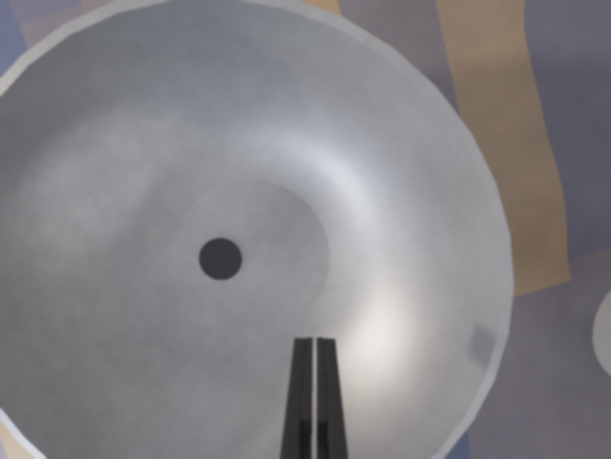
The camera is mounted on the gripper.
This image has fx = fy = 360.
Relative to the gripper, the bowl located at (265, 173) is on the left.
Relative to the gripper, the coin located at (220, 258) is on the left.
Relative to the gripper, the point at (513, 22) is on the right.
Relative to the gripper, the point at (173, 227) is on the left.
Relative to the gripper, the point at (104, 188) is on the left.
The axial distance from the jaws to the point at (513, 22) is 7.2 centimetres.
